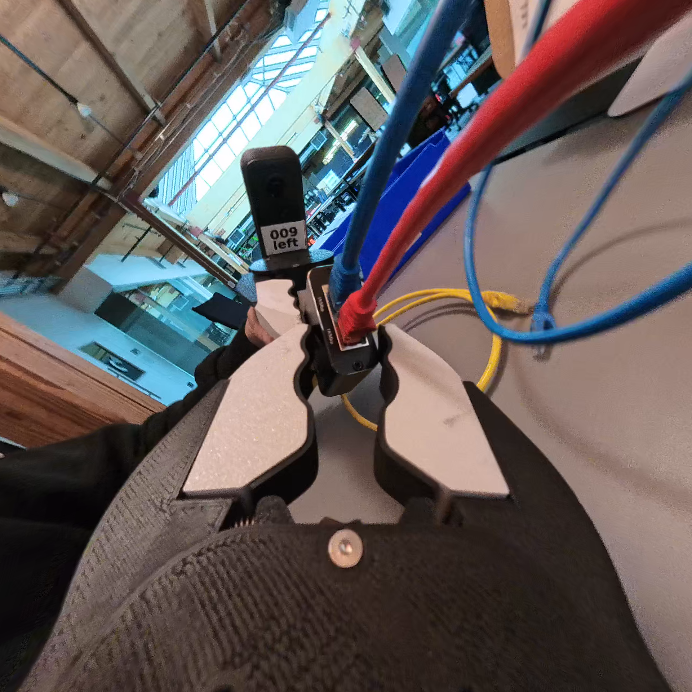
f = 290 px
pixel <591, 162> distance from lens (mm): 292
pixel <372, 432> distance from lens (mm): 273
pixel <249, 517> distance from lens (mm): 66
